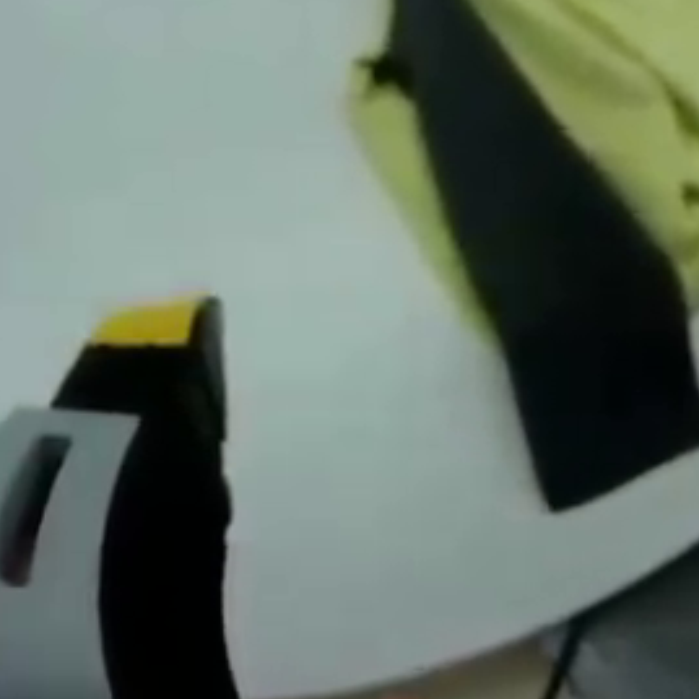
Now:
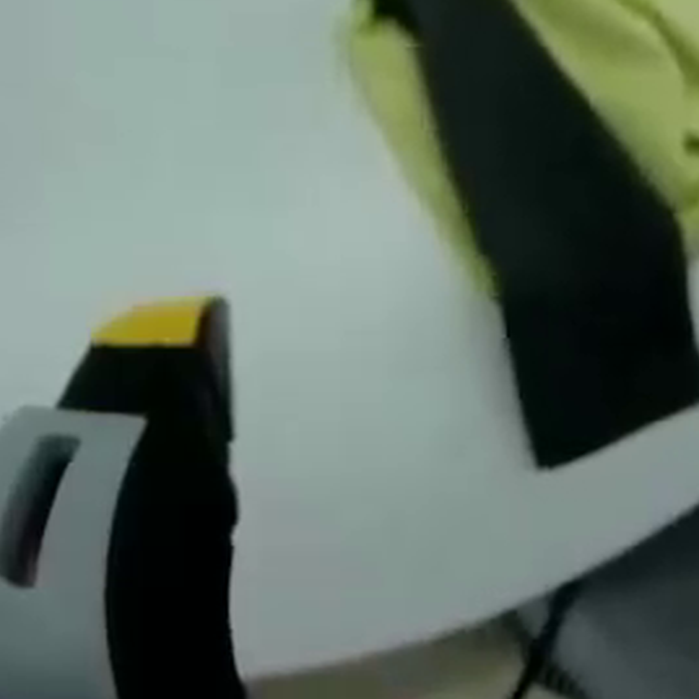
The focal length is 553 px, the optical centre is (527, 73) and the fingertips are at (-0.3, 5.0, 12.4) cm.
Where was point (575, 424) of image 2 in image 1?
[582, 467]
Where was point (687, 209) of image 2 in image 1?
[686, 260]
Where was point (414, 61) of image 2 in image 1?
[415, 125]
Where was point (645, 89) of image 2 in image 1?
[641, 138]
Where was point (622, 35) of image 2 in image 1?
[616, 81]
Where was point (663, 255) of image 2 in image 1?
[665, 306]
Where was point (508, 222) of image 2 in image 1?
[508, 282]
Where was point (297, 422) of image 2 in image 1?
[298, 458]
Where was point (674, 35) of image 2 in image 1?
[669, 79]
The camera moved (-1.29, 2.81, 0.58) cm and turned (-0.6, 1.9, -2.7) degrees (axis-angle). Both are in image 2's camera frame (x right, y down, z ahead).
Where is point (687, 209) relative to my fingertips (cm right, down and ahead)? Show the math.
In image 1: (686, 260)
Lens distortion: too large to triangulate
Depth by eye ≈ 25.6 cm
Right of the camera ≈ 7.8 cm
Down from the camera ≈ 6.6 cm
Offset = (right, down, depth) - fingertips = (7.8, 6.6, 25.6) - (-0.3, 5.0, 12.4) = (8.1, 1.6, 13.2) cm
Between the fingers? no
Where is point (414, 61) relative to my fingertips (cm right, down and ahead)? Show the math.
In image 1: (415, 125)
Lens distortion: small
Corrected for the turn = (415, 125) rotated by (0.6, -1.9, 2.7) degrees = (394, 114)
Disparity in y = 114 - 61 = 53 px
Pixels from centre = 114 - 73 = 41 px
Depth = (focal length · move down - pixels from centre · move ahead) / disparity = (553 · 2.81 - 41 · 0.58) / 53 = (1553.93 - 23.78) / 53 = 1530.15 / 53 = 28.9 cm
Right of the camera = (x - centre x) · depth / focal length = (414 - 527) · 28.9 / 553 = -5.9 cm
Down from the camera = (y - centre y) · depth / focal length = (61 - 73) · 28.9 / 553 = -0.6 cm
Offset = (right, down, depth) - fingertips = (-5.9, -0.6, 28.9) - (-0.3, 5.0, 12.4) = (-5.6, -5.6, 16.5) cm
Between the fingers? no
